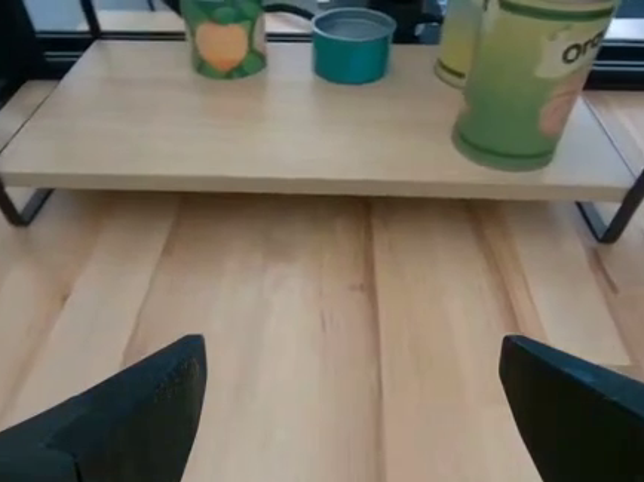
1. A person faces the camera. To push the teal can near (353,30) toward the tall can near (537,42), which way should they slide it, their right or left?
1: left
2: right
1: left
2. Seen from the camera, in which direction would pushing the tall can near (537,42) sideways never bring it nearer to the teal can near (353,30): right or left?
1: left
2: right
2: right
